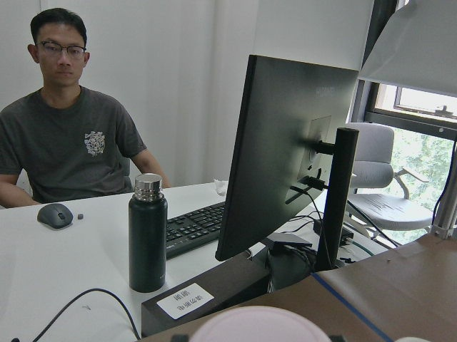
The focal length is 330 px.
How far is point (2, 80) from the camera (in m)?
1.805
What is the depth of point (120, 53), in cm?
208.3
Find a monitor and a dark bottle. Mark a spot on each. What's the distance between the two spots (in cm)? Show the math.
Monitor: at (295, 102), depth ≈ 54.3 cm
Dark bottle: at (148, 206), depth ≈ 58.5 cm
Offset in the image plane ≈ 30.8 cm
Depth offset = 58.5 - 54.3 = 4.2 cm
Straight-line distance = √(offset in the image plane² + depth offset²) = √(30.8² + 4.2²) = 31.1 cm
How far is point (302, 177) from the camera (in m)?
0.669
